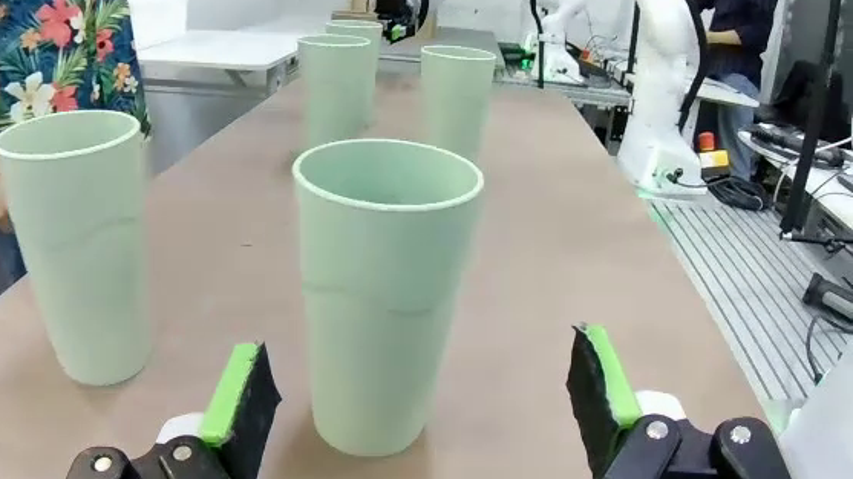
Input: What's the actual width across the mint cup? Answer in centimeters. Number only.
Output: 7.1
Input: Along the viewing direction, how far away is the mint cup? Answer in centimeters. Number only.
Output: 23.8
